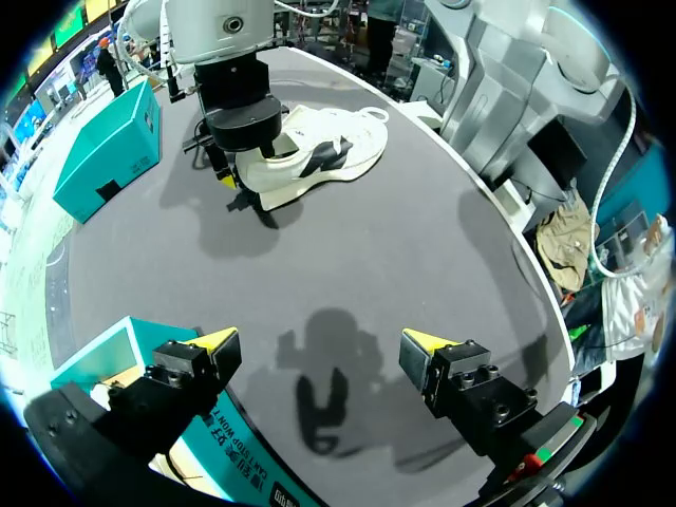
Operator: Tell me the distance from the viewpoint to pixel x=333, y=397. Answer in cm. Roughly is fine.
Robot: 25 cm
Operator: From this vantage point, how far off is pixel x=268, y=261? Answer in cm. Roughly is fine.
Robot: 31 cm
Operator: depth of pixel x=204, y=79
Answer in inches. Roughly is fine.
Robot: 5 in
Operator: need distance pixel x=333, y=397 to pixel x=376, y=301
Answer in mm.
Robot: 146 mm
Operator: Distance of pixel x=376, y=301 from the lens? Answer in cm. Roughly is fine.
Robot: 30 cm
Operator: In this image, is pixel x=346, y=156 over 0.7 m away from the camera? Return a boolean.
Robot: False
